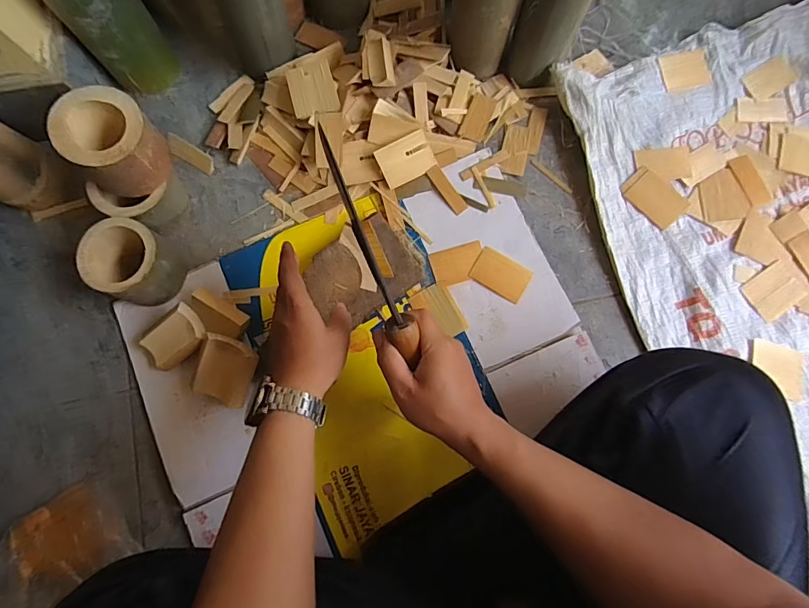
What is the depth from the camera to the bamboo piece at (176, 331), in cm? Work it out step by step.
Edges: (151, 361), (198, 317)
True size across the view ~ 7.9 cm
Size in pixels = sqrt((198 - 151)**2 + (361 - 317)**2) = 64 px
Focal length ~ 430 px
Distance = focal length * true size / size in pixels = 430 * 7.9 / 64 = 53.1 cm
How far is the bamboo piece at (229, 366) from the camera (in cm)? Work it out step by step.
Edges: (234, 339), (214, 400)
True size across the view ~ 7.6 cm
Size in pixels = sqrt((234 - 214)**2 + (400 - 339)**2) = 64 px
Distance = focal length * true size / size in pixels = 430 * 7.6 / 64 = 51.1 cm
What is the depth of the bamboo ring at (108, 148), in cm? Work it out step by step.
Edges: (63, 94), (157, 188)
True size across the view ~ 14.8 cm
Size in pixels = sqrt((157 - 63)**2 + (188 - 94)**2) = 133 px
Distance = focal length * true size / size in pixels = 430 * 14.8 / 133 = 47.8 cm
